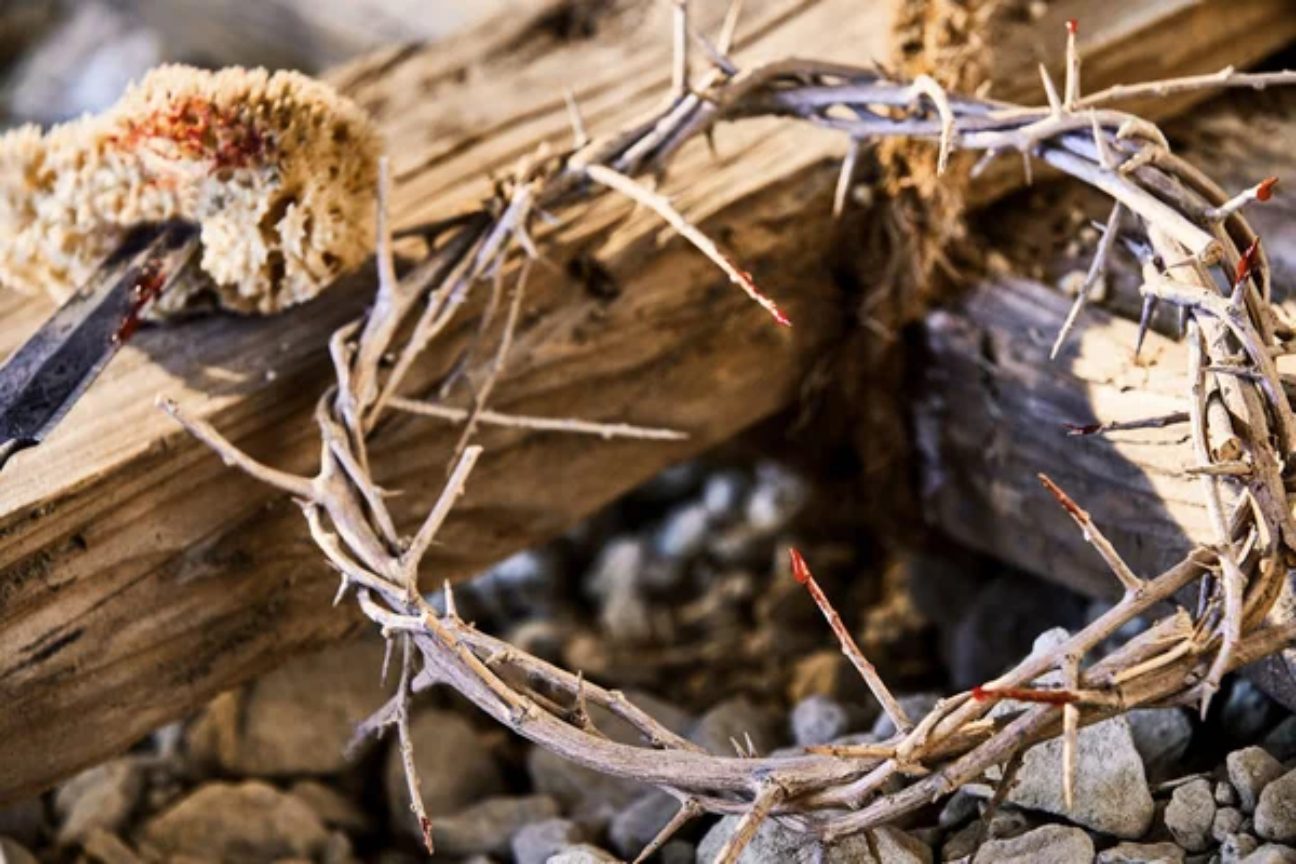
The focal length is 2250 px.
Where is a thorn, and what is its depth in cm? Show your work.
Pixel: (1072, 65)
Edge pixels: (1072, 18), (1072, 109)
Apparent size = 109 - 18 = 91 px
Physical size ≈ 2.3 cm
Distance from the camera = focal length · physical size / apparent size = 2250 · 2.3 / 91 = 56.9 cm
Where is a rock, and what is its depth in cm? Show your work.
Pixel: (294, 716)
Edge pixels: (199, 754), (381, 672)
Apparent size = √((381 - 199)² + (754 - 672)²) = 200 px
Physical size ≈ 6.3 cm
Distance from the camera = focal length · physical size / apparent size = 2250 · 6.3 / 200 = 70.9 cm
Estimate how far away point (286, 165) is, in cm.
61.1
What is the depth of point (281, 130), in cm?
61.2
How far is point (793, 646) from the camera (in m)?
0.84
